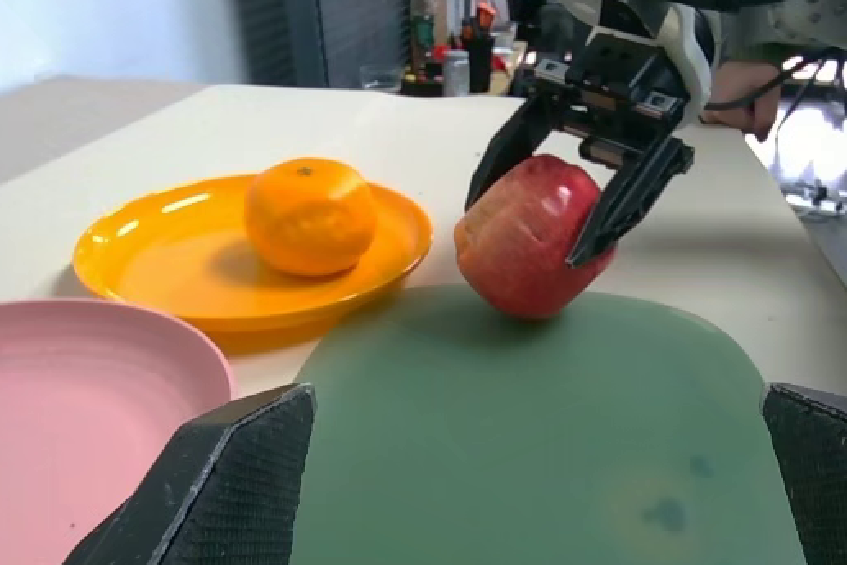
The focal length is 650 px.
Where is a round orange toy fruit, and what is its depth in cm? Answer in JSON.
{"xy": [310, 207], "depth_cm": 34.4}
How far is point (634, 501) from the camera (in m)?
0.239
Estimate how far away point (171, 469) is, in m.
0.068
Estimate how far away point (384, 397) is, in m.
0.286
